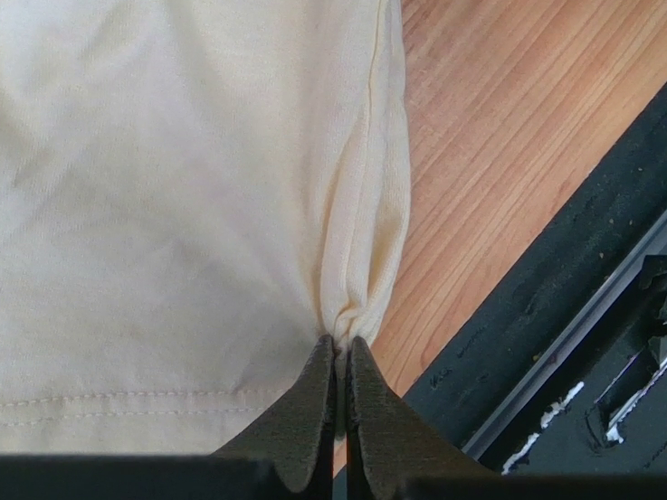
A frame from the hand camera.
Find the depth of pixel <584, 246>. Roughly is fine. Spell it out.
Eighteen centimetres.
Judge whether pixel <93, 95> lies more than 20 centimetres away from the camera. Answer yes or no.
No.
Compute the depth of pixel <2, 217> in camera coordinates. Roughly is fine. Spell it out.
Thirteen centimetres.
At what distance from the camera does pixel <84, 374> appear? Roughly is fine. Spell it out.
Fourteen centimetres.
Pixel <479, 47> — depth? Roughly is fine. Spell it out.
Fourteen centimetres.
Checking: how far is pixel <248, 141> from my camera right now? Roughly is fine. Spell it out.
Thirteen centimetres.
